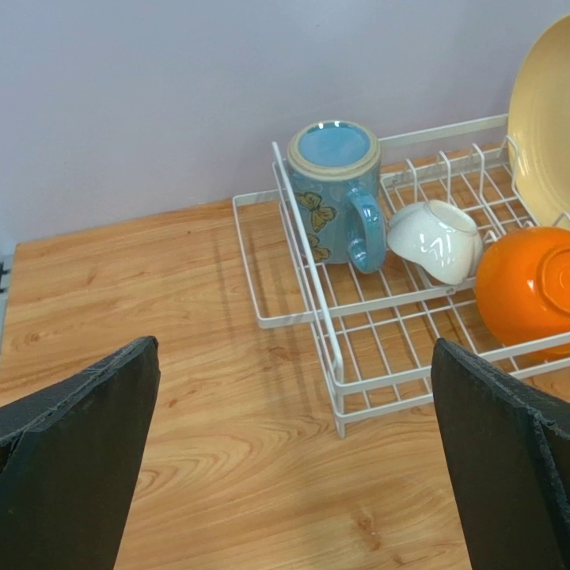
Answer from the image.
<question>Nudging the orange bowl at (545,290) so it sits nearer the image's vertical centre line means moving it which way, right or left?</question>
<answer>left</answer>
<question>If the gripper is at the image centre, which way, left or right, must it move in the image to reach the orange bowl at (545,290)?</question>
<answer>right</answer>
